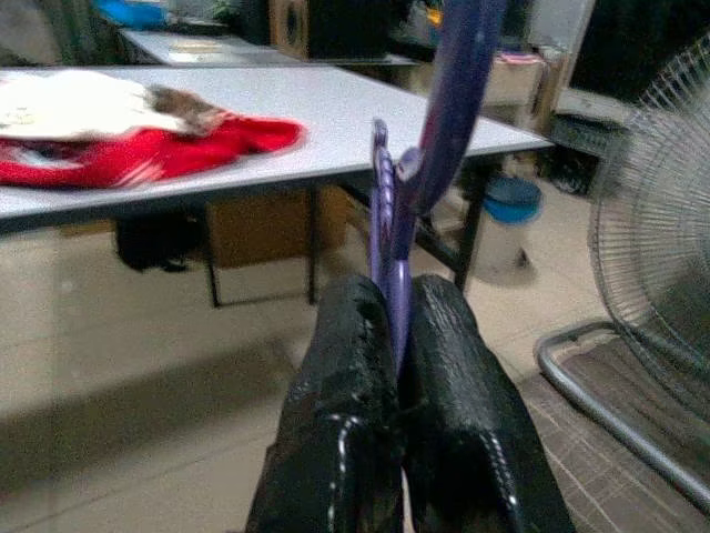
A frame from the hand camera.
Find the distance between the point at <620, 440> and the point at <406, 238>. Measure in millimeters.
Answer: 615
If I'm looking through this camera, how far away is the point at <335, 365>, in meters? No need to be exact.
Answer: 0.06
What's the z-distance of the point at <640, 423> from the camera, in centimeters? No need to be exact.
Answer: 57
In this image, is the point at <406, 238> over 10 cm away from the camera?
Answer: no
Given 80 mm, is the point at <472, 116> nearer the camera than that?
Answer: yes
